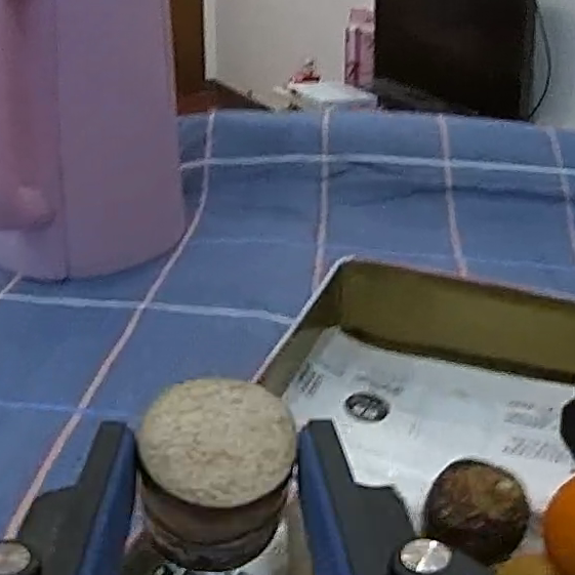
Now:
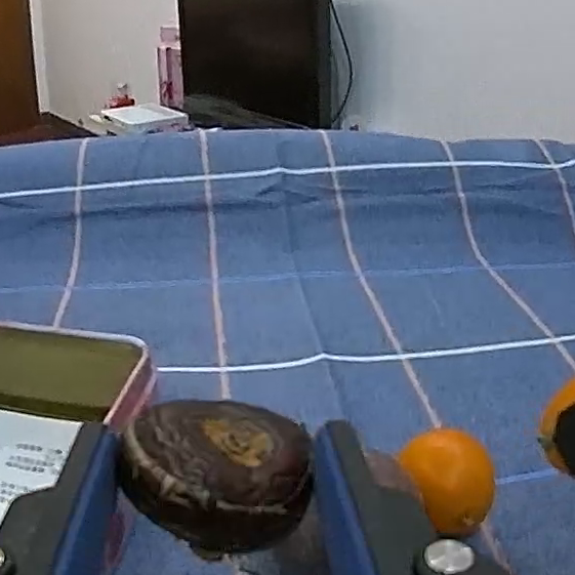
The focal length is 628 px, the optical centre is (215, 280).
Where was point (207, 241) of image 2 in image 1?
[567, 230]
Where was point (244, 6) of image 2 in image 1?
out of view
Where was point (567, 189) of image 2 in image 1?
out of view
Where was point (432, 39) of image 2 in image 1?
out of view
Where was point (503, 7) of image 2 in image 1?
out of view
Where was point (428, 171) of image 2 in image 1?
out of view
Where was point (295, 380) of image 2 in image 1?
out of view
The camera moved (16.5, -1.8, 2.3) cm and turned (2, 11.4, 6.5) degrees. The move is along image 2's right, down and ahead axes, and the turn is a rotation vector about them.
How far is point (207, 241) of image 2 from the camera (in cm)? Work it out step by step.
In image 1: (567, 230)
Lens distortion: too large to triangulate
Depth by eye ≈ 40.9 cm
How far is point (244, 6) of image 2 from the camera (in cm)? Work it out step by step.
In image 1: out of view, so can't triangulate
Depth by eye ≈ 178.7 cm
